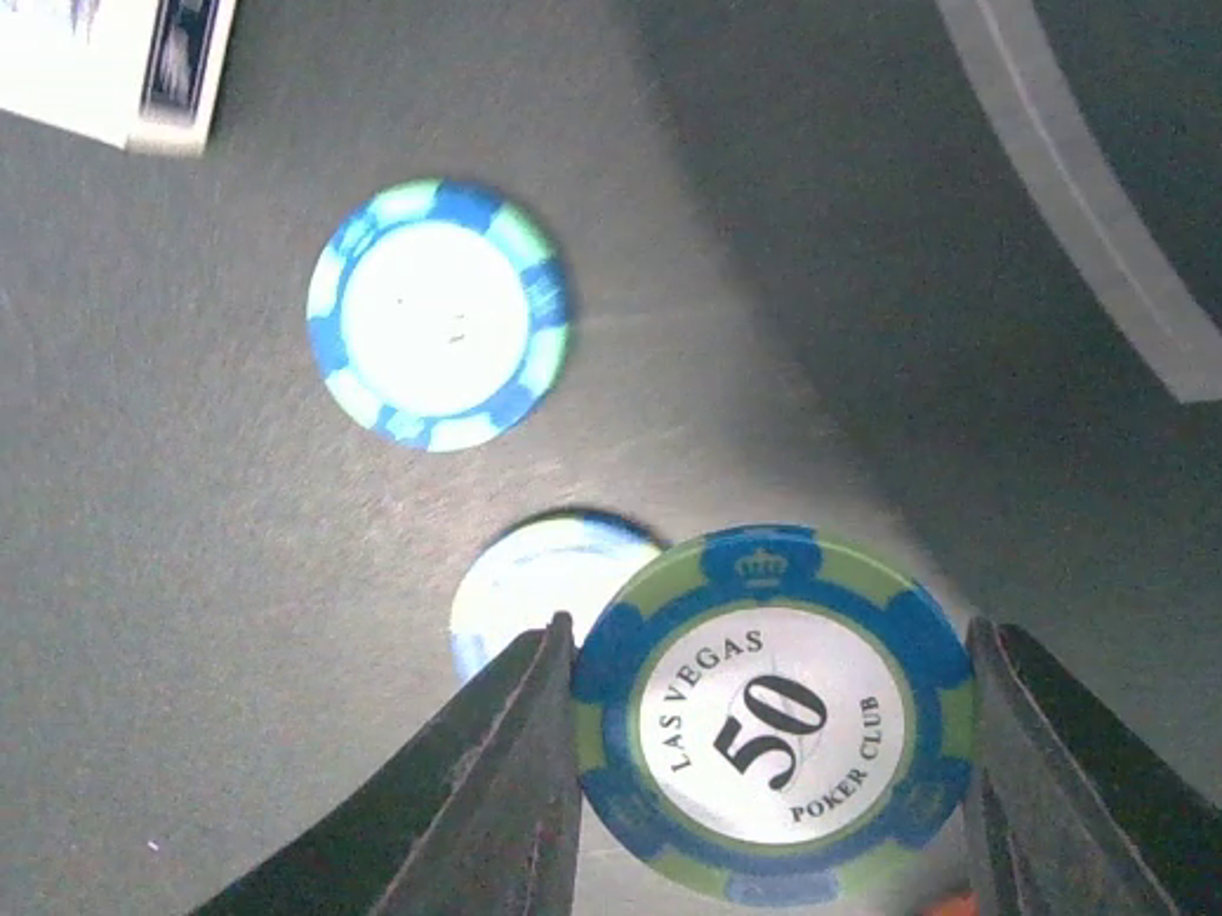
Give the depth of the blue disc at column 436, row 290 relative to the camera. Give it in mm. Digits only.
138
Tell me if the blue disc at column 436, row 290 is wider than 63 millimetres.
no
